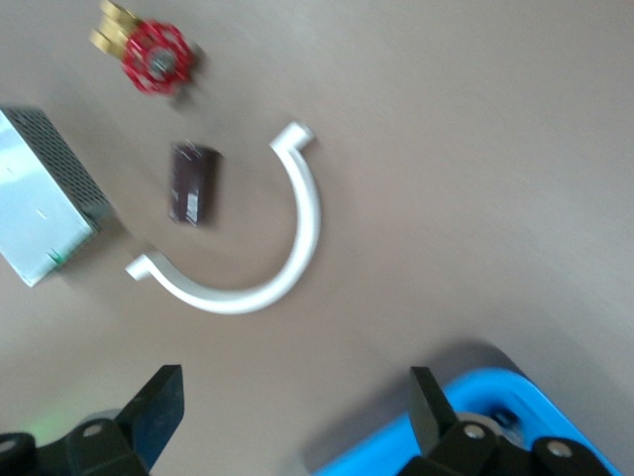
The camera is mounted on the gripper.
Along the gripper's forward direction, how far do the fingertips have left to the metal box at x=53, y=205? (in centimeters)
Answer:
15.8
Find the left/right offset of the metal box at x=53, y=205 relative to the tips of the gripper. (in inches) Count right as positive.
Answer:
-8.3
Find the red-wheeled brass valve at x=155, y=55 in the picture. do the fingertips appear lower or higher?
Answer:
lower
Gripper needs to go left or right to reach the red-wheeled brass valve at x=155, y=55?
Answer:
left
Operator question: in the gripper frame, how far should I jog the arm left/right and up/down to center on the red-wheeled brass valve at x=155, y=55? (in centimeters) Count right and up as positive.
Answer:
(-10.5, 18.3)
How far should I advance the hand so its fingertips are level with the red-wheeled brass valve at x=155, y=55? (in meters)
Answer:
0.117
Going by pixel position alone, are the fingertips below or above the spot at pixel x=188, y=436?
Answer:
above
